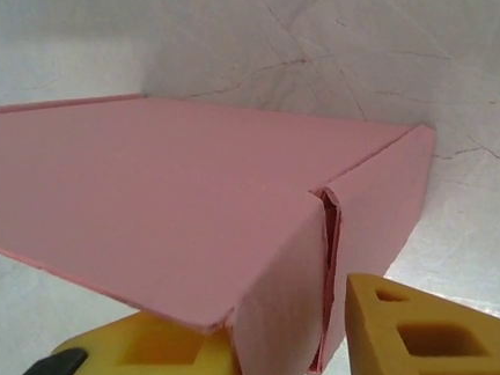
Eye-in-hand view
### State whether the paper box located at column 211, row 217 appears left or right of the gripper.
Horizontally, the paper box is offset from the gripper to the left.

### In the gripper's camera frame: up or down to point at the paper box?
In the wrist camera image, pointing straight at the paper box requires the gripper to move up.

